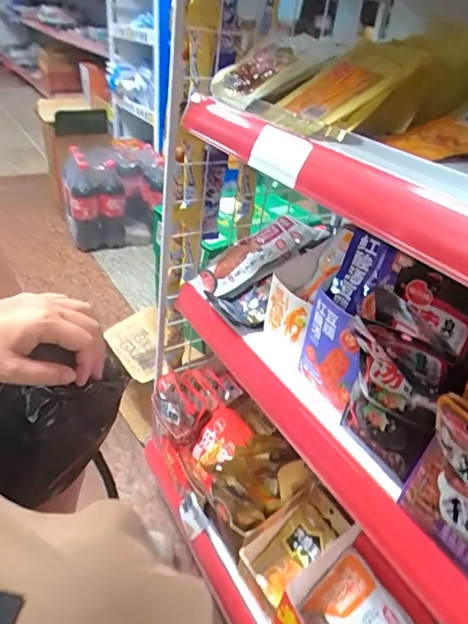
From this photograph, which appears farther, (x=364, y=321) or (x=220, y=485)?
(x=220, y=485)

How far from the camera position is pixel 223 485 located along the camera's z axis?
61.6 cm

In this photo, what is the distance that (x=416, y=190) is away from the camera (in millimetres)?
329

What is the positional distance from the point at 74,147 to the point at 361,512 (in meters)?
1.424

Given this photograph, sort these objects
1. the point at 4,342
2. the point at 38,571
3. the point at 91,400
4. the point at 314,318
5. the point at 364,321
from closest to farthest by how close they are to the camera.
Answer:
the point at 38,571 → the point at 364,321 → the point at 4,342 → the point at 91,400 → the point at 314,318

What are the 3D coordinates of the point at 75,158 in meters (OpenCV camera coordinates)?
(-0.500, -0.481, 1.465)

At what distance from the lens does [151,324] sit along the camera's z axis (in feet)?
3.141

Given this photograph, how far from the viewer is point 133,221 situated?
1.788 metres

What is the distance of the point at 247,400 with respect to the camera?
2.484ft

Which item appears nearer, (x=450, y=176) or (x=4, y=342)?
(x=450, y=176)

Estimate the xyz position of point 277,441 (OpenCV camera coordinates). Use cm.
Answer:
(5.9, 17.6, 63.4)

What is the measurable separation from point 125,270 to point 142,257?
101mm

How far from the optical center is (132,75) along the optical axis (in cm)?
190.2

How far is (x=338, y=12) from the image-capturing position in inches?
24.48

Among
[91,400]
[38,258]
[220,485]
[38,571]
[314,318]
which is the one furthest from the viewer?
[38,258]

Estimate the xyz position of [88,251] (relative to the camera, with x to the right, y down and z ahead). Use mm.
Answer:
(-479, -200, 1531)

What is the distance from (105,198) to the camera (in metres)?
1.483

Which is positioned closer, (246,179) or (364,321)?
(364,321)

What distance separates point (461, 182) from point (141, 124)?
1.879 metres

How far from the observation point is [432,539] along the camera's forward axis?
0.375m

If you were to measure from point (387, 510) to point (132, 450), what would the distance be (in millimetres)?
621

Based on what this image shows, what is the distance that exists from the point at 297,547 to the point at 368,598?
0.361 ft

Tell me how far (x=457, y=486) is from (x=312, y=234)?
0.410 meters
